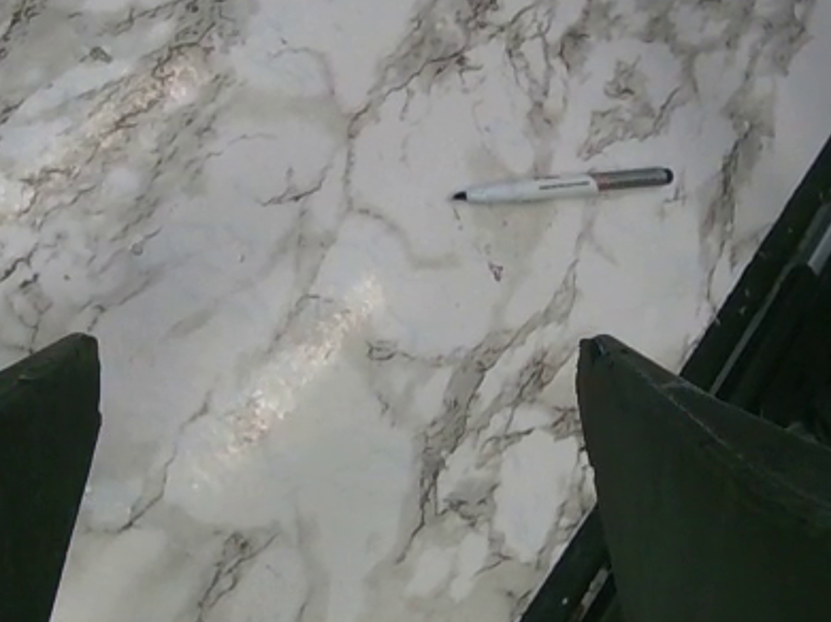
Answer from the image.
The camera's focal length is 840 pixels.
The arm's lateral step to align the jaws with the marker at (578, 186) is 10.1 cm right.
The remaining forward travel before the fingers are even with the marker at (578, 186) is 19.0 cm.
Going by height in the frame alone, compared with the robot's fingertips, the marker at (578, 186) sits higher.
